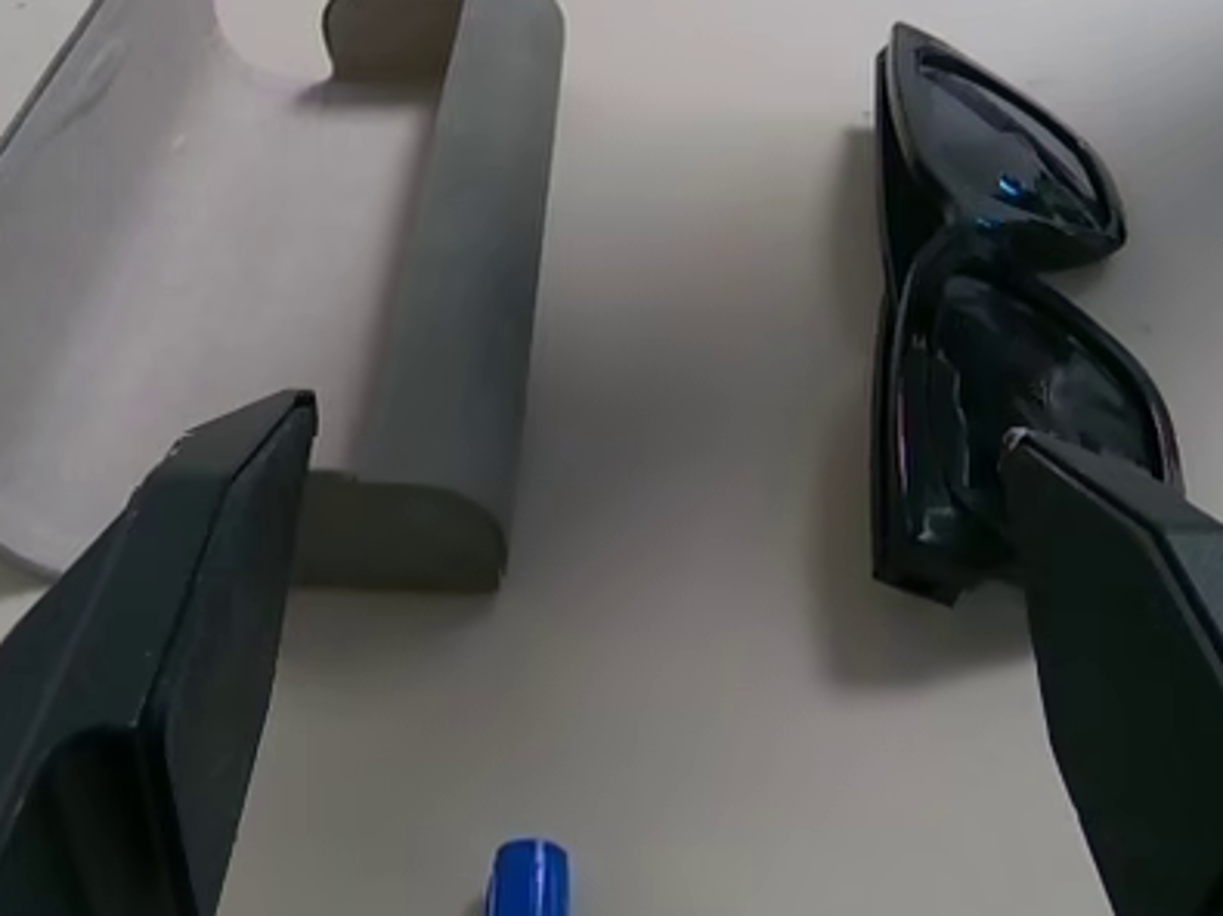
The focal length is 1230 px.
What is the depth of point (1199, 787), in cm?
8.6
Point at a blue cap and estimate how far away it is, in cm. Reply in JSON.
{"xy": [530, 868], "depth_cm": 15.6}
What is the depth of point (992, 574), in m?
0.181
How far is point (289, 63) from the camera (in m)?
0.315
